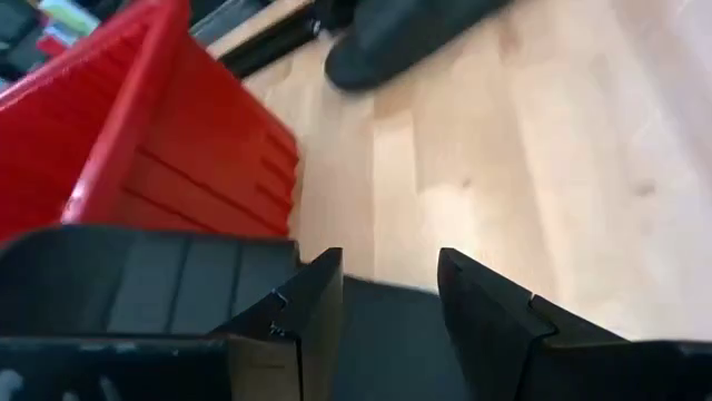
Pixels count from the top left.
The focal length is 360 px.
How far back from the lens is pixel (681, 275), in mm? Just the number.

206

distance from pixel (87, 71) to pixel (681, 275), in mm? Just the number.

534

I'd like the distance from the camera to pixel (670, 177). In mm, please. Just the number.

229

So how far away from us is pixel (226, 43) in this picture, in mm? Just the number.

697

Say the depth of pixel (87, 71). In mm, please. Just the number.

375

